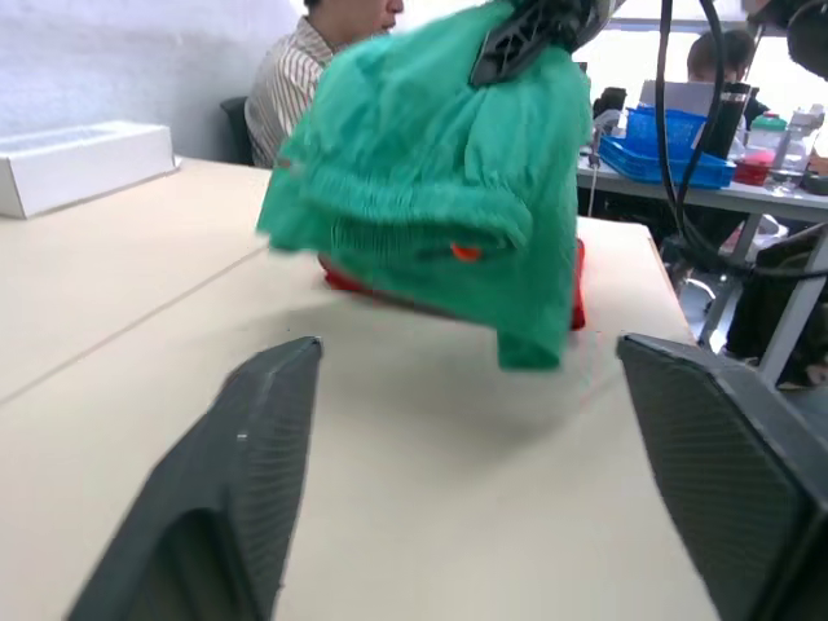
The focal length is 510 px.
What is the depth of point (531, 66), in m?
0.262
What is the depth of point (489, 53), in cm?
26.0
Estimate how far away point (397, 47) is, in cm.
27.8
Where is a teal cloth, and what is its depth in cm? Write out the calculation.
Pixel: (406, 162)
Opposite edges: (318, 88), (574, 221)
Size in pixels = sqrt((574 - 318)**2 + (221 - 88)**2) = 288 px
Physical size ~ 15.9 cm
Distance from the camera = focal length * physical size / size in pixels = 510 * 15.9 / 288 = 28.2 cm
